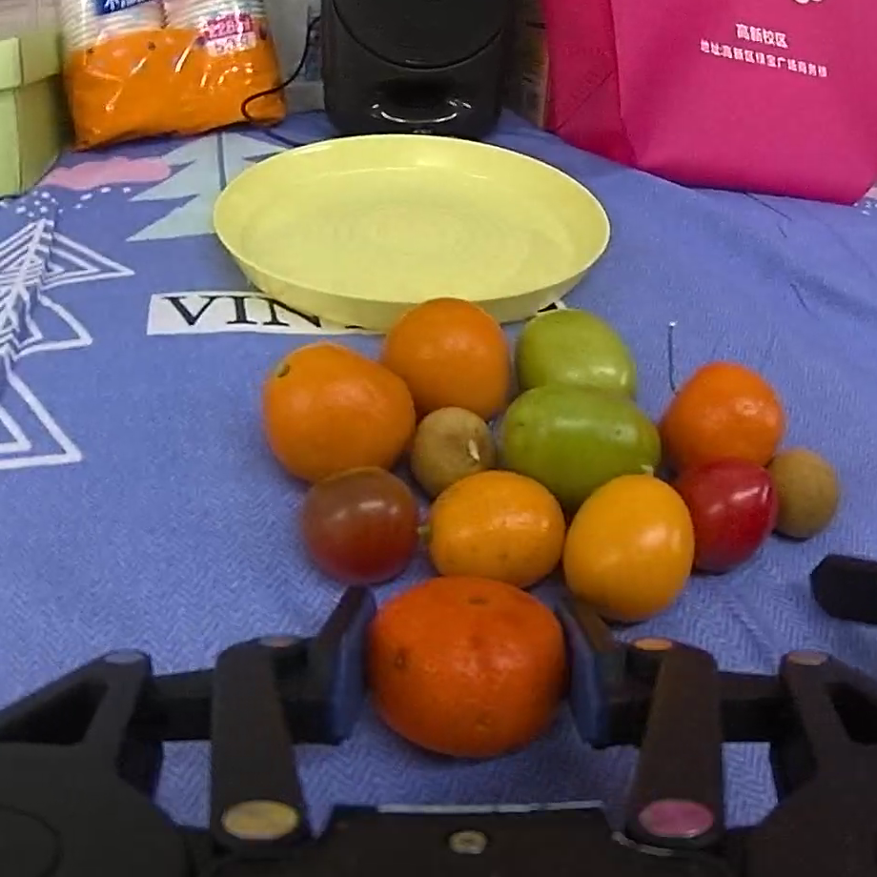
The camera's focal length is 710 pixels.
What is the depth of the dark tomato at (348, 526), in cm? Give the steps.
Real span ~ 3.0 cm
Endpoints: (300, 526), (421, 526)
Span in pixels = 421 - 300 = 121 px
Distance = focal length * real span / span in pixels = 710 * 3.0 / 121 = 17.6 cm
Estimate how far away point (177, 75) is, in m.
0.388
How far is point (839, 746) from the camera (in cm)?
6.7
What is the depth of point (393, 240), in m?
0.323
